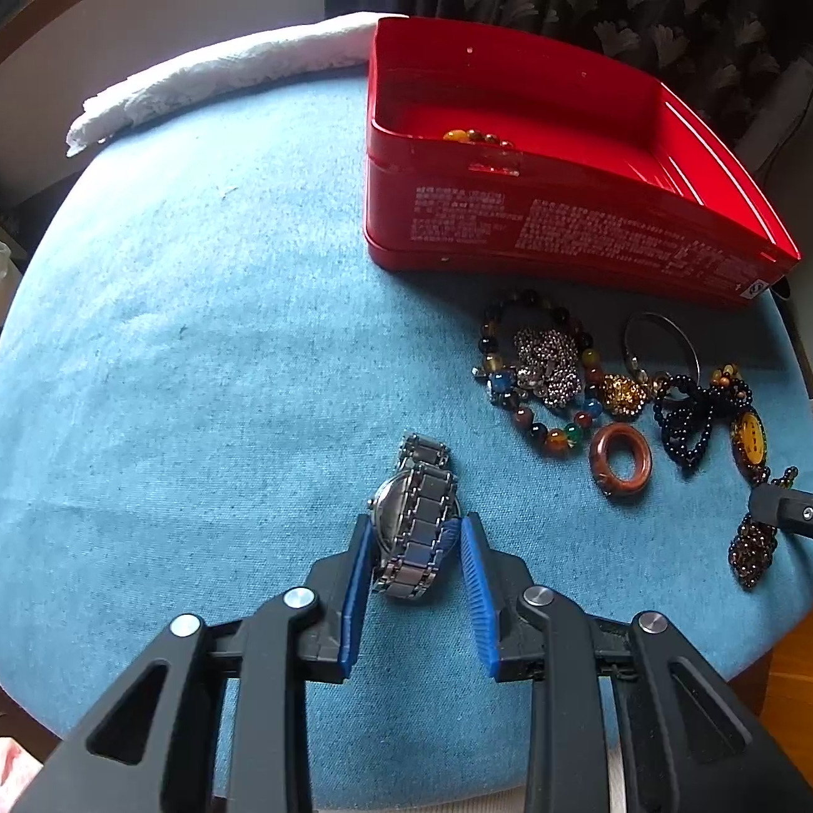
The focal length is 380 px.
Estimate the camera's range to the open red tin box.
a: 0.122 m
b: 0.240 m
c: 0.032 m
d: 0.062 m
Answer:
a
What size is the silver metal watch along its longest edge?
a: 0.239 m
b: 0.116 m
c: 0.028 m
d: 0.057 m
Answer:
d
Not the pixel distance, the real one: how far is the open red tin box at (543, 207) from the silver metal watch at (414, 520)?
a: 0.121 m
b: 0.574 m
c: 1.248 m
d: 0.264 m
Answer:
a
